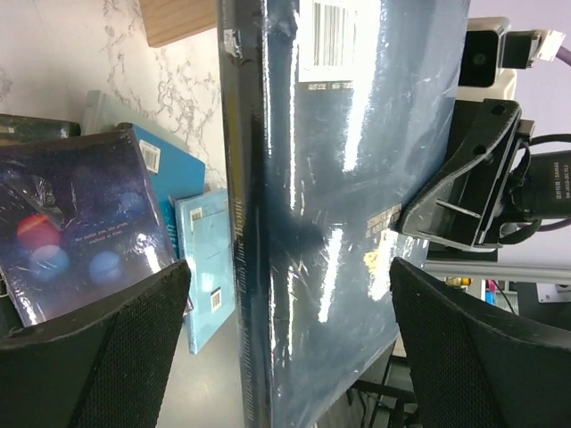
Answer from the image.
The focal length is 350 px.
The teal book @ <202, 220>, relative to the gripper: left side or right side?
left
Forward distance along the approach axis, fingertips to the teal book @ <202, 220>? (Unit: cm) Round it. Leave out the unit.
23
